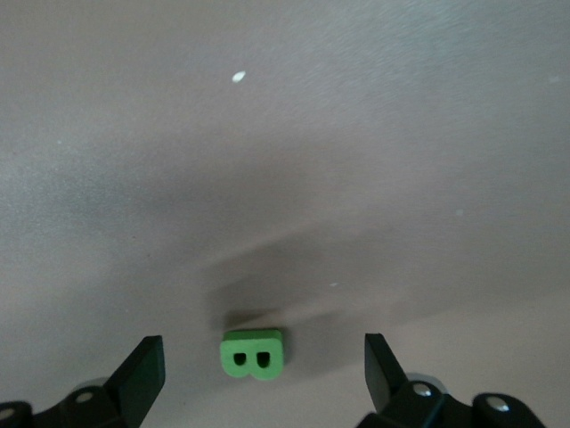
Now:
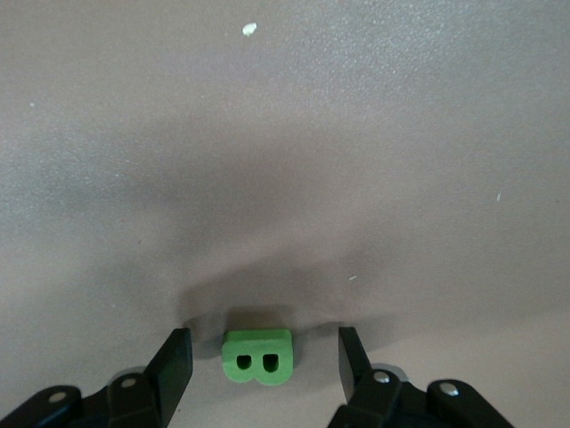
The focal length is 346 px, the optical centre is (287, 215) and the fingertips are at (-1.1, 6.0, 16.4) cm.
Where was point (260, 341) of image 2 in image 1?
[253, 340]
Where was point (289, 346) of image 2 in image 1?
[279, 345]
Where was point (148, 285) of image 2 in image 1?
[156, 292]
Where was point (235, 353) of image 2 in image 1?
[232, 351]
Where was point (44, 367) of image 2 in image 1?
[68, 364]
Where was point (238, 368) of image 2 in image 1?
[235, 364]
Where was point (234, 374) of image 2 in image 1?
[232, 370]
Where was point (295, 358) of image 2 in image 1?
[286, 355]
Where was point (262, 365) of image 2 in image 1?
[256, 361]
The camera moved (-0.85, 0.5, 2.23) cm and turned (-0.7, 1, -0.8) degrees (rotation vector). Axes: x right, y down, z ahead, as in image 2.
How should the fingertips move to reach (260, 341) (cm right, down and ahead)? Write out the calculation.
Same point in image 1: (253, 340)
Lens distortion: small, but the parallax is too slight for a reliable depth
Estimated depth ≈ 14.8 cm
Right of the camera = (x − centre x) × depth ÷ focal length = (260 − 287) × 14.8 ÷ 346 = -1.2 cm
Down from the camera = (y − centre y) × depth ÷ focal length = (341 − 215) × 14.8 ÷ 346 = 5.4 cm
From the fingertips = (right, down, depth) − fingertips = (-1.2, 5.4, 14.8) − (-1.1, 6.0, 16.4) = (-0.1, -0.6, -1.6) cm
Between the fingers? yes
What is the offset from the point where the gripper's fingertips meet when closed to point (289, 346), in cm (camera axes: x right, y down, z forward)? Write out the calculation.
Same point in image 1: (279, 345)
Lens distortion: small
With the camera's turn undone = (279, 345) rotated by (0.7, -1, 0.8) degrees = (271, 340)
Parallax in x = 271 − 289 = -18 px
Pixels from centre = 271 − 287 = -16 px
Depth = (focal length × move right − pixels from centre × move ahead) ÷ parallax = (346 × (-0.85) − (-16) × 2.23) ÷ (-18) = (-294.1 − (-35.68)) ÷ (-18) = -258.42 ÷ (-18) = 14.4 cm
Right of the camera = (x − centre x) × depth ÷ focal length = (289 − 287) × 14.4 ÷ 346 = 0.1 cm
Down from the camera = (y − centre y) × depth ÷ focal length = (346 − 215) × 14.4 ÷ 346 = 5.5 cm
From the fingertips = (right, down, depth) − fingertips = (0.1, 5.5, 14.4) − (-1.1, 6.0, 16.4) = (1.2, -0.5, -2.0) cm
Between the fingers? yes
